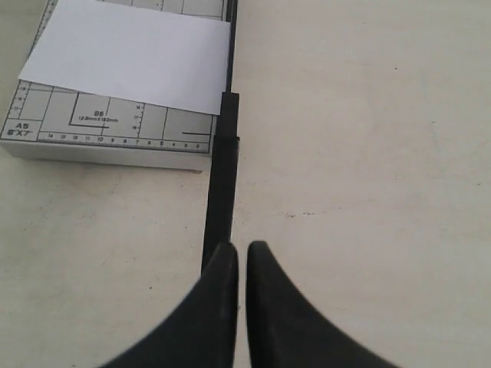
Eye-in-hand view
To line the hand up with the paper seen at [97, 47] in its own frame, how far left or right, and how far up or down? left 13.4 cm and up 5.2 cm
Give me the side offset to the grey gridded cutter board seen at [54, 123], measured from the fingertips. left 15.8 cm
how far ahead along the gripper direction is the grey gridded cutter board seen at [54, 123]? approximately 21.7 cm
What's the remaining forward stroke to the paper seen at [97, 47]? approximately 27.7 cm
